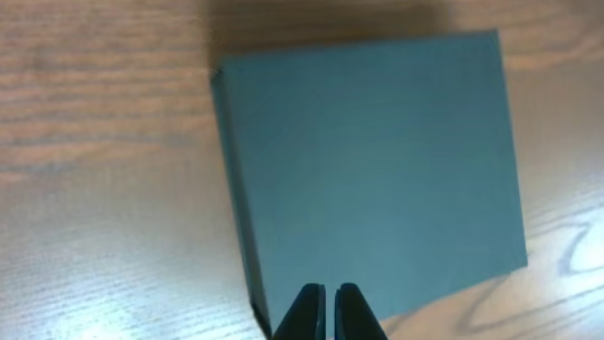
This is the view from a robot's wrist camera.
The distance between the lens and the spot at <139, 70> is 30 cm.
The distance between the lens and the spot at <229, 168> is 31 cm.
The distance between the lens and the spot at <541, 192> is 42 cm.
